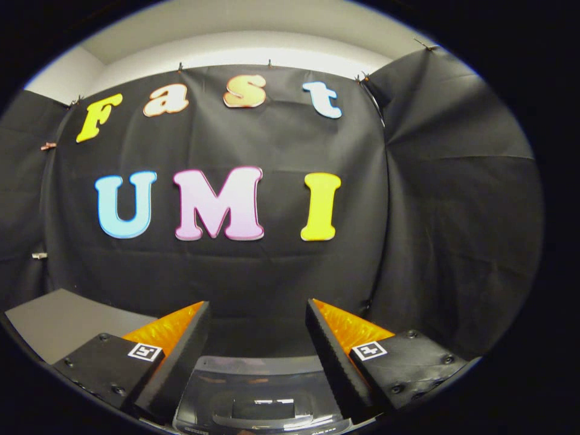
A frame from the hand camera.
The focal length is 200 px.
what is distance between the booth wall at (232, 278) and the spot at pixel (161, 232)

36.2 cm

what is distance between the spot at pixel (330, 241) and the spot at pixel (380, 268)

33.7 cm

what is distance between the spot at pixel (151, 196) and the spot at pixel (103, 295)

67.1 cm

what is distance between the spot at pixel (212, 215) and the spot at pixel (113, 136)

67.8 cm

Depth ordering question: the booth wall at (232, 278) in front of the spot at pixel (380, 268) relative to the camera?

yep

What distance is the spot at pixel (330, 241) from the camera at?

82.5 cm

